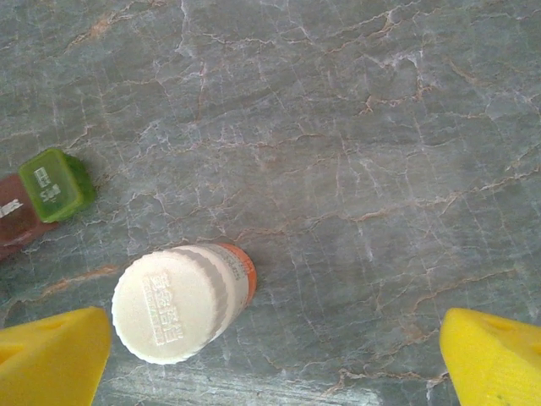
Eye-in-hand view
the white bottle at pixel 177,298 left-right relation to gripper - left
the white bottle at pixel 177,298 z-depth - 12 centimetres
